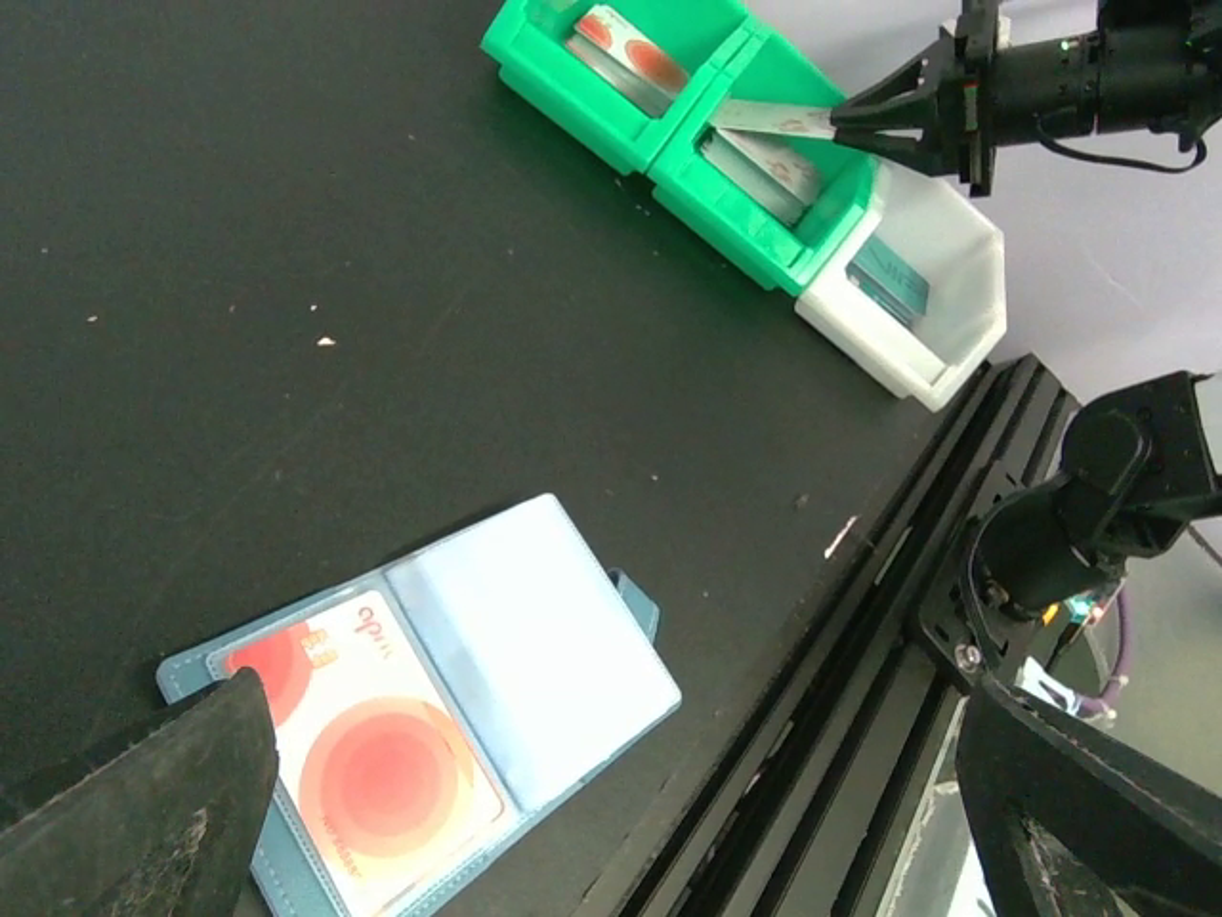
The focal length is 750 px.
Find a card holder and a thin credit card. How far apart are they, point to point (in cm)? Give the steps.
Card holder: pixel (531, 648), depth ≈ 26.9 cm
Thin credit card: pixel (388, 784), depth ≈ 22.8 cm
Gap in the image plane ≈ 5.1 cm
Depth gap = 26.9 - 22.8 = 4.1 cm
Distance = √(gap in the image plane² + depth gap²) = √(5.1² + 4.1²) = 6.5 cm
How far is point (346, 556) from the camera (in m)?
0.267
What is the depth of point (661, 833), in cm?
28.6
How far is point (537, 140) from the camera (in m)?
0.453
